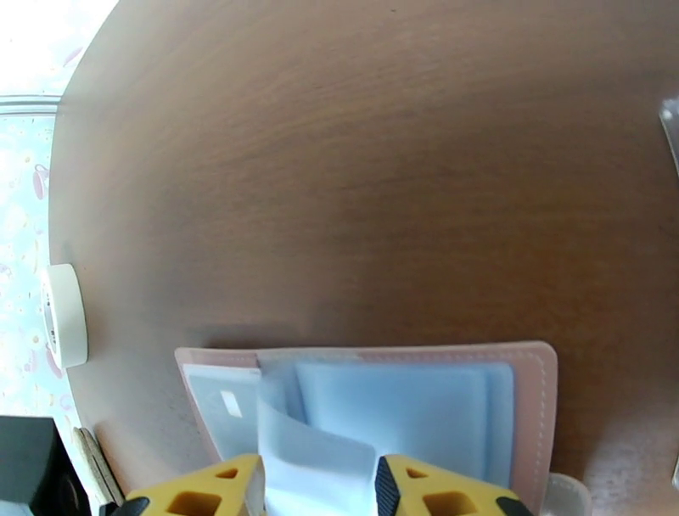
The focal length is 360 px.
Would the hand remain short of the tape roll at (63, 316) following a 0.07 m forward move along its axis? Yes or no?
Yes
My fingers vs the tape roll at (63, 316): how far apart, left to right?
Left: 0.272 m
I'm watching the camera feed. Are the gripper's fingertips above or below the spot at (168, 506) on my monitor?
Above
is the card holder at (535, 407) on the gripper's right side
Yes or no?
Yes
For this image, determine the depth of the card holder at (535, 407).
Approximately 0.080 m
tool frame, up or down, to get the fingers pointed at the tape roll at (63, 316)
Down
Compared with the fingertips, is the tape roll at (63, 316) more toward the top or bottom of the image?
Top
